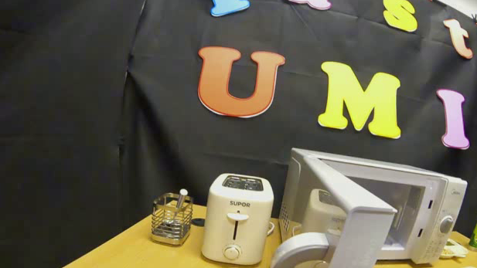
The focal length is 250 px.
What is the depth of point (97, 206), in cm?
78.1
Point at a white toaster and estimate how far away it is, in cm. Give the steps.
Pixel: (239, 200)
Opposite edges: (207, 215), (269, 224)
Size in pixels = √((269 − 207)² + (224 − 215)²) = 63 px
Physical size ≈ 11.6 cm
Depth = focal length × physical size / size in pixels = 250 × 11.6 / 63 = 46.0 cm
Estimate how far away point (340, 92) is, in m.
0.808
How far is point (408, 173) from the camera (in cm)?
40.4
